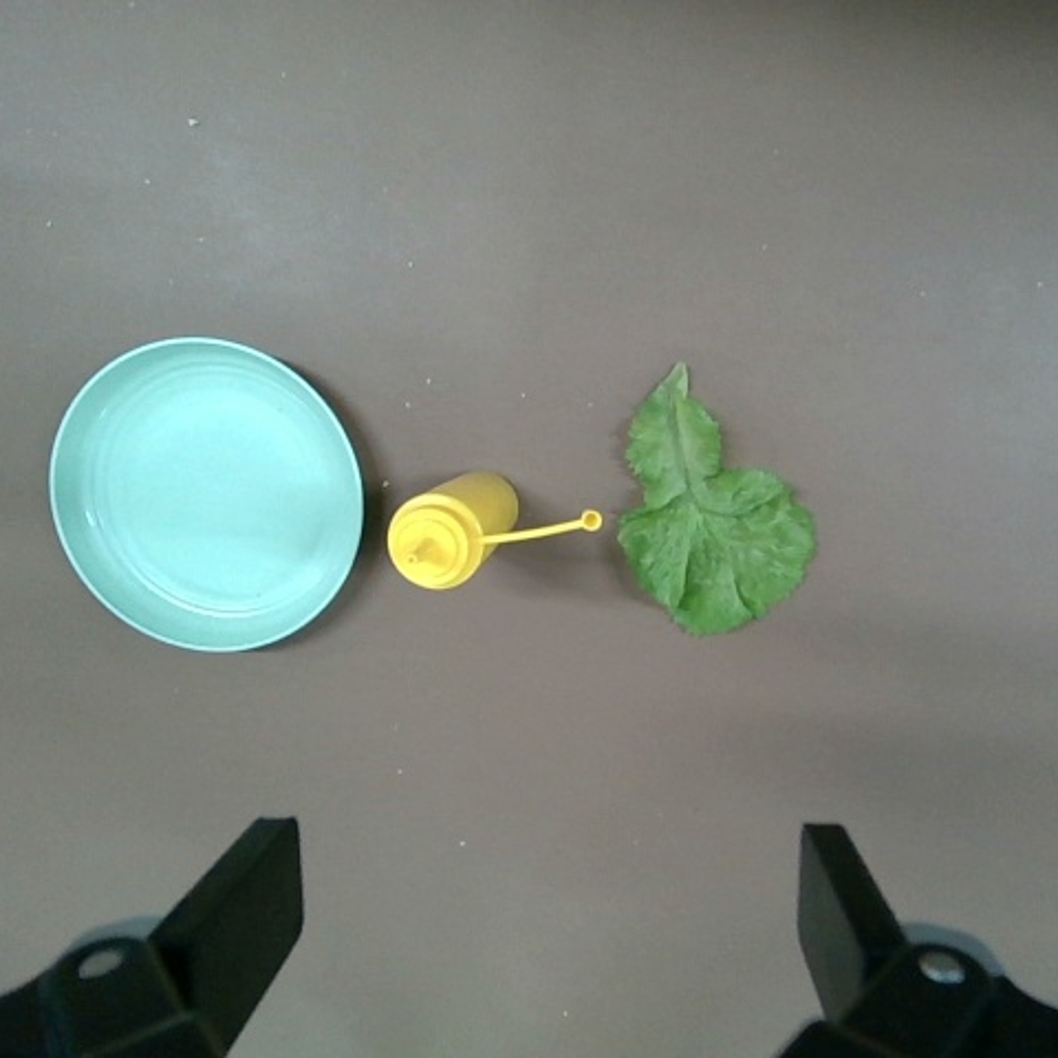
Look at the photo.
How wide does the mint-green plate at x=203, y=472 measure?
About 195 millimetres.
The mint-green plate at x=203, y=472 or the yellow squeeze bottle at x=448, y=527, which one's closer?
The nearer one is the yellow squeeze bottle.
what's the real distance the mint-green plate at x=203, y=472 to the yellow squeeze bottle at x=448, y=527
About 239 millimetres.
